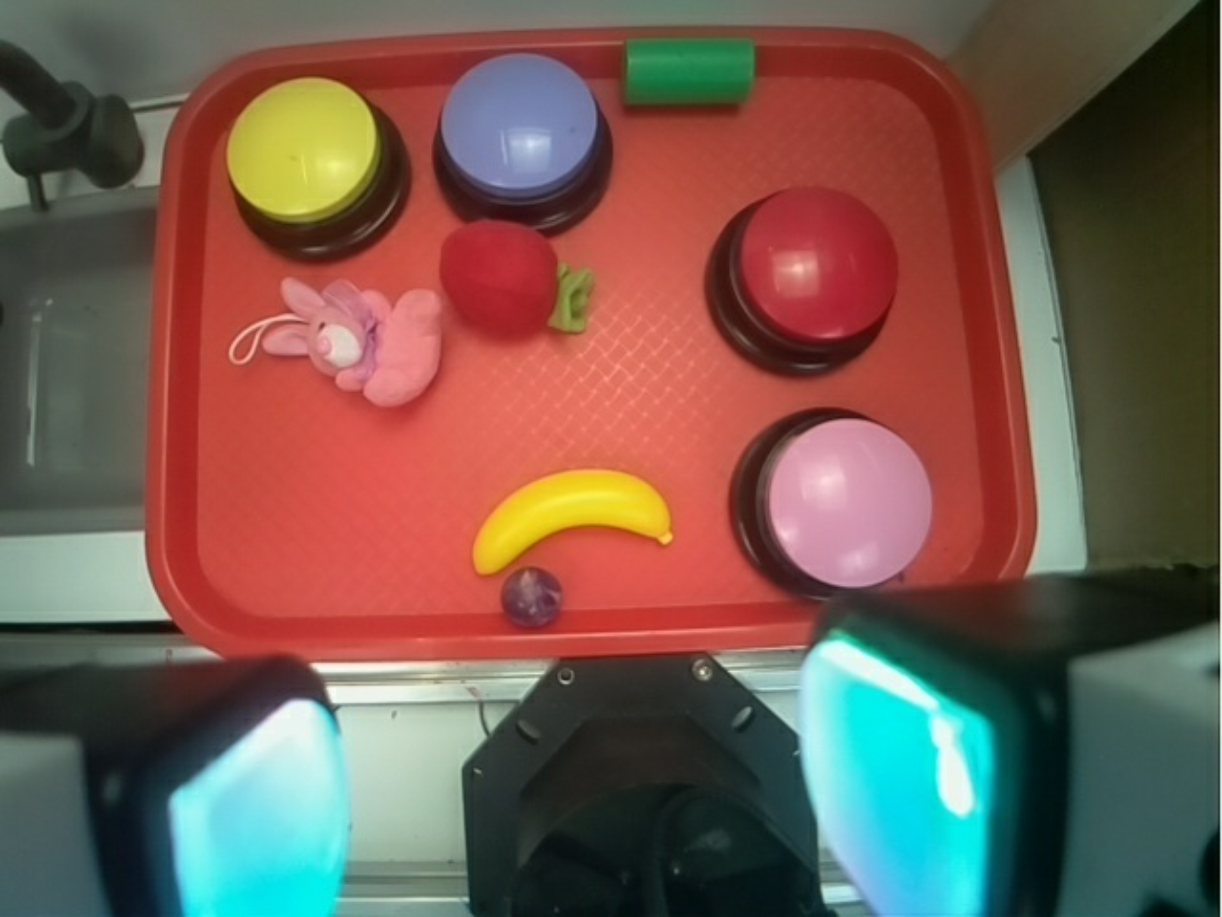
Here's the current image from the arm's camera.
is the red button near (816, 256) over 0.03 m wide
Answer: yes
